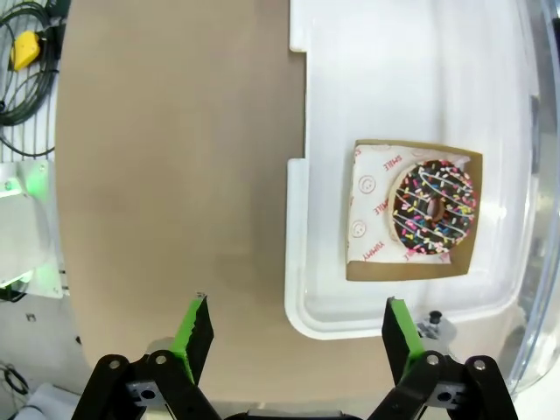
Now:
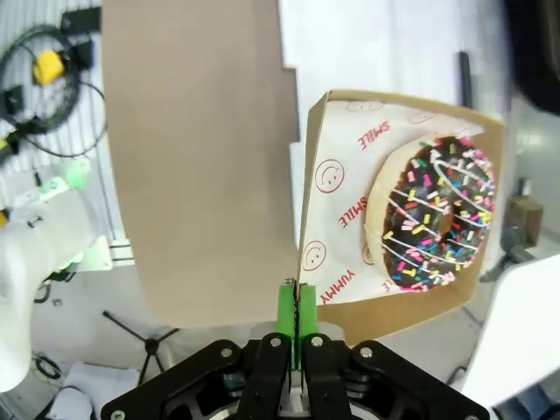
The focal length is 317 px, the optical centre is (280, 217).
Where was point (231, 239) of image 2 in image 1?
[193, 287]
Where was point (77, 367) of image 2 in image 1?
[44, 387]
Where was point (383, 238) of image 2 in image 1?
moved
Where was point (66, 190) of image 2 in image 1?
[18, 194]
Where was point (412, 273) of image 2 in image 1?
moved
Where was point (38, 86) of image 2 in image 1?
[11, 70]
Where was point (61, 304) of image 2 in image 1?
[34, 321]
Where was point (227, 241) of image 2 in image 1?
[188, 289]
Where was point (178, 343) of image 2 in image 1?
hidden
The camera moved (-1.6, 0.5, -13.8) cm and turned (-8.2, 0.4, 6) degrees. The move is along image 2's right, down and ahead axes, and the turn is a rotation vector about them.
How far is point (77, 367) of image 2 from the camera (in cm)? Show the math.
Same point in image 1: (44, 387)
Lens distortion: too large to triangulate
Estimated depth ≈ 163.0 cm
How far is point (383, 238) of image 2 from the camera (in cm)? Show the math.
Same point in image 1: it moved, so can't triangulate
Estimated depth ≈ 15.7 cm
